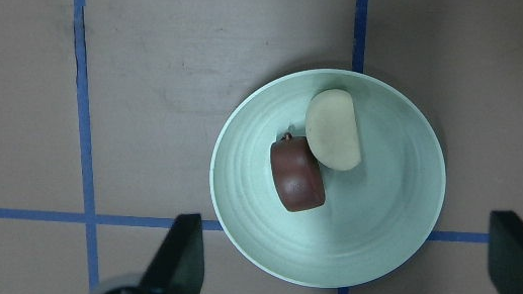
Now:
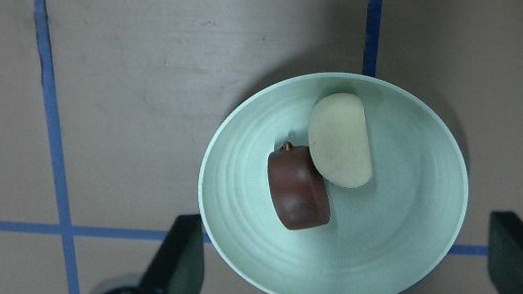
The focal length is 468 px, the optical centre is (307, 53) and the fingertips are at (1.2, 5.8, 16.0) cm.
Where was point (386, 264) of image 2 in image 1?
[376, 247]
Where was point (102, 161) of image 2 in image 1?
[126, 153]
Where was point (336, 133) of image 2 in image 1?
[329, 121]
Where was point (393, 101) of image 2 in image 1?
[378, 96]
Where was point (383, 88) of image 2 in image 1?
[370, 83]
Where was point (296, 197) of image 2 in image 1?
[295, 182]
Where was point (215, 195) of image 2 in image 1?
[224, 183]
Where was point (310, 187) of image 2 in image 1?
[307, 173]
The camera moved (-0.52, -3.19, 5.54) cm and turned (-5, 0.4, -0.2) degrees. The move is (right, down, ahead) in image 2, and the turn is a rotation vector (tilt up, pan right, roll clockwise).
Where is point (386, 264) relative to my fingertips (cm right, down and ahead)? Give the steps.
Same point in image 1: (376, 247)
Lens distortion: small
Corrected for the turn = (376, 247) rotated by (5, -0.4, 0.2) degrees = (370, 201)
Parallax in y = 201 - 264 = -63 px
Pixels from centre = 201 - 53 = 148 px
Depth = (focal length × move down - pixels from centre × move ahead) / parallax = (468 × (-3.19) - 148 × 5.54) / (-63) = (-1492.92 - 819.92) / (-63) = -2312.84 / (-63) = 36.7 cm
Right of the camera = (x - centre x) × depth / focal length = (386 - 307) × 36.7 / 468 = 6.2 cm
Down from the camera = (y - centre y) × depth / focal length = (264 - 53) × 36.7 / 468 = 16.5 cm
Offset = (right, down, depth) - fingertips = (6.2, 16.5, 36.7) - (1.2, 5.8, 16.0) = (5.0, 10.7, 20.7) cm
Between the fingers? no
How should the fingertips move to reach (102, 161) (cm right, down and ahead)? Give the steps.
Same point in image 1: (126, 153)
Lens distortion: small
Corrected for the turn = (126, 153) rotated by (5, -0.4, 0.2) degrees = (125, 111)
Parallax in y = 111 - 161 = -50 px
Pixels from centre = 111 - 53 = 58 px
Depth = (focal length × move down - pixels from centre × move ahead) / parallax = (468 × (-3.19) - 58 × 5.54) / (-50) = (-1492.92 - 321.32) / (-50) = -1814.24 / (-50) = 36.3 cm
Right of the camera = (x - centre x) × depth / focal length = (102 - 307) × 36.3 / 468 = -15.9 cm
Down from the camera = (y - centre y) × depth / focal length = (161 - 53) × 36.3 / 468 = 8.4 cm
Offset = (right, down, depth) - fingertips = (-15.9, 8.4, 36.3) - (1.2, 5.8, 16.0) = (-17.1, 2.6, 20.3) cm
Between the fingers? no
